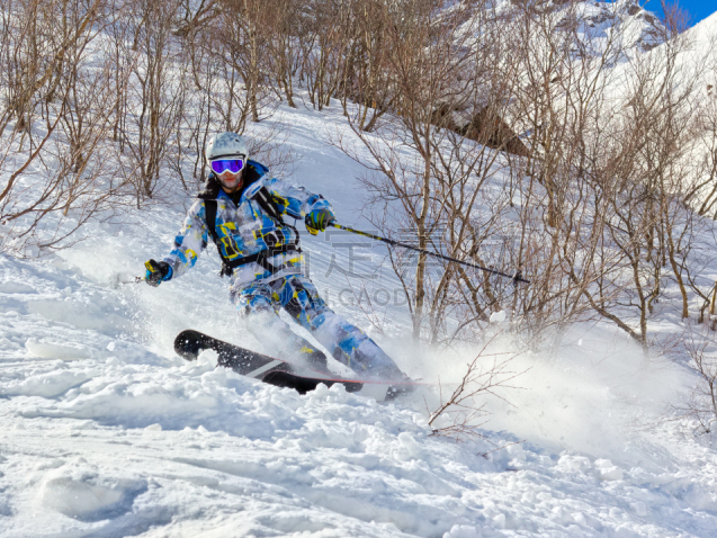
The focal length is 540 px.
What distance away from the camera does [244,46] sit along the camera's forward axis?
45.4 feet

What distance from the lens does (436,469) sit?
8.54 ft

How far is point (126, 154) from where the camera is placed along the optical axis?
10958mm

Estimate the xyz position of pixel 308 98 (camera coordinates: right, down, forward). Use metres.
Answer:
(-1.67, -5.82, 18.44)

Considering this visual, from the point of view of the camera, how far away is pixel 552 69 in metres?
8.05

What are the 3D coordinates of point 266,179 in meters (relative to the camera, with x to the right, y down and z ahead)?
(-0.77, -0.75, 4.57)

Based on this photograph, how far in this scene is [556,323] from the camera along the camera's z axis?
618 centimetres

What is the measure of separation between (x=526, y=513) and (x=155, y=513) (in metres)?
1.54

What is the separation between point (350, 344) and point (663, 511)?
2350 millimetres

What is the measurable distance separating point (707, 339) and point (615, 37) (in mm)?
6246

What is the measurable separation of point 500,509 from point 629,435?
113 inches

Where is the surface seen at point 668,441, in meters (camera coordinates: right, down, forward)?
(3.20, 1.79, 5.39)

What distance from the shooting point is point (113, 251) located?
7320 mm

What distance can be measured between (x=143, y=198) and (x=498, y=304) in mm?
6835

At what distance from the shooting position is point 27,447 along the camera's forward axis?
84.3 inches

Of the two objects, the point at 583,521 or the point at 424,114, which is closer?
the point at 583,521

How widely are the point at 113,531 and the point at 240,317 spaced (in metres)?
2.83

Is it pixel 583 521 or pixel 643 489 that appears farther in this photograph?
pixel 643 489

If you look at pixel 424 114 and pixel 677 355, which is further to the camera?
pixel 677 355

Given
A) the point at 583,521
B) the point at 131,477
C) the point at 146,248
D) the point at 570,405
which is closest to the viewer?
the point at 131,477

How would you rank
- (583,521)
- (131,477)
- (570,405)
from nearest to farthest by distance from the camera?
(131,477), (583,521), (570,405)

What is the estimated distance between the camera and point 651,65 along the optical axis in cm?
1043

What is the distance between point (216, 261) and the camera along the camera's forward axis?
822 centimetres
